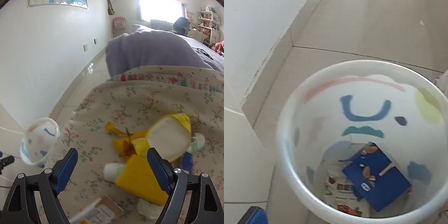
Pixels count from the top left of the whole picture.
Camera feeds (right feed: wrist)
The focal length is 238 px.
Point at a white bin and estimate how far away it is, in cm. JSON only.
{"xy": [373, 147], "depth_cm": 38.4}
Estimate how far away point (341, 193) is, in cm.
37.1
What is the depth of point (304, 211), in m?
0.364
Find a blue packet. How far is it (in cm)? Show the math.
Position in the image: (377, 181)
Endpoints: (354, 155), (393, 202)
Span in pixels = √((393 − 354)² + (202 − 155)²) = 61 px
Physical span ≈ 9.7 cm
Depth = focal length × physical span / span in pixels = 238 × 9.7 / 61 = 37.8 cm
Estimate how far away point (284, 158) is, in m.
0.204
